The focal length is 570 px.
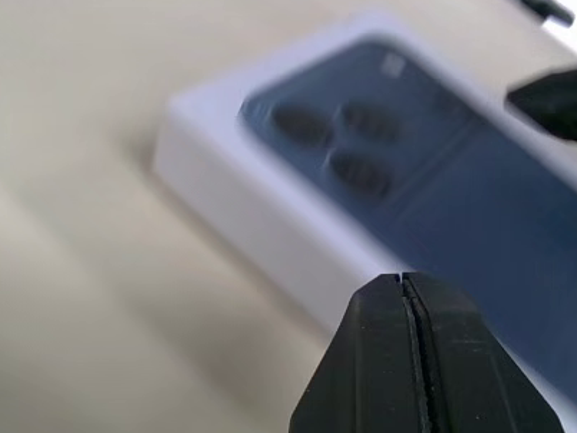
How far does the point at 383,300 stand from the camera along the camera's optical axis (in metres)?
0.079

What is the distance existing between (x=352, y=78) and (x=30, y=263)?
97mm

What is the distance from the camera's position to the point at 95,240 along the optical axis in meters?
0.146

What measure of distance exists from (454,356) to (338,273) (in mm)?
60

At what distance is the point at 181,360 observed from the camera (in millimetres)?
130

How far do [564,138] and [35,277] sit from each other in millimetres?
179

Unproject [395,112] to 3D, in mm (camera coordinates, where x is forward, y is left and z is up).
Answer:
(162, -31, 30)

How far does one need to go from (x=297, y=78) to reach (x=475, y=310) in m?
0.100

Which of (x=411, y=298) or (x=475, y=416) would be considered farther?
(x=411, y=298)

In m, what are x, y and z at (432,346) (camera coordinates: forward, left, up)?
(0.068, -0.018, -0.016)

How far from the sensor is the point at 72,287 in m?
0.135

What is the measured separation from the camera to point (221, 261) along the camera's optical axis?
15.5 cm

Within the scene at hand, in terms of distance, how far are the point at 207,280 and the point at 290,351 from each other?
28 millimetres

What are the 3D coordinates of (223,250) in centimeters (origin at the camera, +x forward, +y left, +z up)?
(15.7, 1.7, -0.9)

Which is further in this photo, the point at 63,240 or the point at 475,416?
the point at 63,240

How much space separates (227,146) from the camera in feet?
0.438

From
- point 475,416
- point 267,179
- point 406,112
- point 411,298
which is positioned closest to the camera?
point 475,416

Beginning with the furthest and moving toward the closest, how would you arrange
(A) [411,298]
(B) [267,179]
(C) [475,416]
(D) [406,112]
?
(D) [406,112]
(B) [267,179]
(A) [411,298]
(C) [475,416]

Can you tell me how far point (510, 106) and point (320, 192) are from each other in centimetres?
11.2

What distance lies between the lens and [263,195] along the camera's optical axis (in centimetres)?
13.2

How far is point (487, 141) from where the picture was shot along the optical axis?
18.0cm

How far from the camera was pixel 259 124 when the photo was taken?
0.140m

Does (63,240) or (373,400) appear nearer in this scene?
(373,400)
